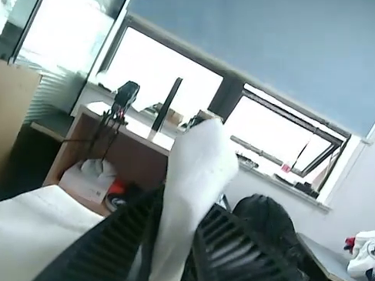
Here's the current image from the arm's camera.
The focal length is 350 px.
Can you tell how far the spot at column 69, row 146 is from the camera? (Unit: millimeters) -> Its depth is about 1530 mm.
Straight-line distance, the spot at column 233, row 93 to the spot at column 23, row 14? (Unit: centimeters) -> Roughly 132.5 cm.
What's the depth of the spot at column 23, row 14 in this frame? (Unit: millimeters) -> The depth is 1569 mm.
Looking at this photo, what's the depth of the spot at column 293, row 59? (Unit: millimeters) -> About 2155 mm.
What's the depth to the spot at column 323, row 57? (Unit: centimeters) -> About 214.1 cm.
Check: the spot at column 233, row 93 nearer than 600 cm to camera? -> yep
